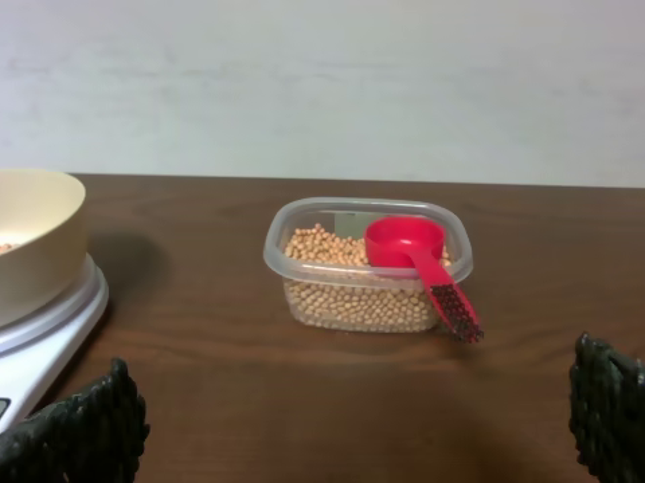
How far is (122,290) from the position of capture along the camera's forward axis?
40.4cm

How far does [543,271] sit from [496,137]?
0.228m

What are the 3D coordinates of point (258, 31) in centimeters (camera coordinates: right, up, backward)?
(-7.7, 25.5, -52.9)

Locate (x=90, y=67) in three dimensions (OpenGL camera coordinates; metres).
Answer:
(-0.292, 0.220, -0.561)

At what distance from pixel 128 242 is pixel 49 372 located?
0.200m

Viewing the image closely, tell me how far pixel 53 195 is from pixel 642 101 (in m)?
0.682

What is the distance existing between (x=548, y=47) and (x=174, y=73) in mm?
469

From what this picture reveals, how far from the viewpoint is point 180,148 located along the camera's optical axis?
0.609 metres

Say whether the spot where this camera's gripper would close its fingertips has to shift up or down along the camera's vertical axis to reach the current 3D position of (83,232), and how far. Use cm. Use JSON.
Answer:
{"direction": "up", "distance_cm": 4.1}

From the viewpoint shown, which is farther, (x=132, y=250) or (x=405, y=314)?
(x=132, y=250)

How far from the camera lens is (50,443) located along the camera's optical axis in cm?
7.6

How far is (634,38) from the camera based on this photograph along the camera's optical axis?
0.509m

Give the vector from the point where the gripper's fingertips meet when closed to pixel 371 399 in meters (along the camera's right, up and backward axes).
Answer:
(0.030, -0.074, -0.204)

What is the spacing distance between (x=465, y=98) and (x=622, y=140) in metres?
0.228

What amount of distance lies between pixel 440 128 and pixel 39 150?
1.817 ft

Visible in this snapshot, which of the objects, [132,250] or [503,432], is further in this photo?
[132,250]

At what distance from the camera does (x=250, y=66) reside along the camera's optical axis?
1.805ft

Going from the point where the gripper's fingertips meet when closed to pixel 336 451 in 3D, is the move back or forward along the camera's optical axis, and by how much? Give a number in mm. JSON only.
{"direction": "forward", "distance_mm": 172}

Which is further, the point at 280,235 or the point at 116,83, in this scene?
the point at 116,83

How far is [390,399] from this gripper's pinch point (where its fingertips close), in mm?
221

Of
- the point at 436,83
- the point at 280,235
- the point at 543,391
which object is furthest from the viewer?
the point at 436,83

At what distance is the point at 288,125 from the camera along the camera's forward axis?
585 millimetres

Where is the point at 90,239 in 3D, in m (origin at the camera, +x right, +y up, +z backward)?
(-0.249, 0.002, -0.479)

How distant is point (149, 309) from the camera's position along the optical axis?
380 millimetres

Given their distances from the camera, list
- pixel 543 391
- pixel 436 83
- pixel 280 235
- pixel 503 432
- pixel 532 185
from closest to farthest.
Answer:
pixel 503 432, pixel 543 391, pixel 280 235, pixel 436 83, pixel 532 185

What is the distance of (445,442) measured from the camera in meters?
0.269

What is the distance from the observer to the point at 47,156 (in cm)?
62.6
